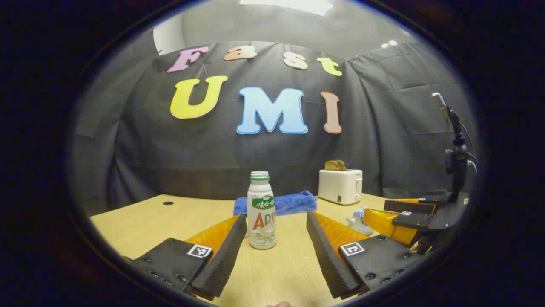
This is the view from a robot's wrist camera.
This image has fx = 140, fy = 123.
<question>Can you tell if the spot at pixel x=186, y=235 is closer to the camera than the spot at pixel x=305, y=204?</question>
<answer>yep</answer>
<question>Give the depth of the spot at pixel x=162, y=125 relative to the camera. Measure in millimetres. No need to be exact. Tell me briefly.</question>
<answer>Roughly 554 mm from the viewpoint.</answer>
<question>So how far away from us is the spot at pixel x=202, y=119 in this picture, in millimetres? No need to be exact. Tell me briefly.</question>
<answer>Depth: 577 mm.</answer>
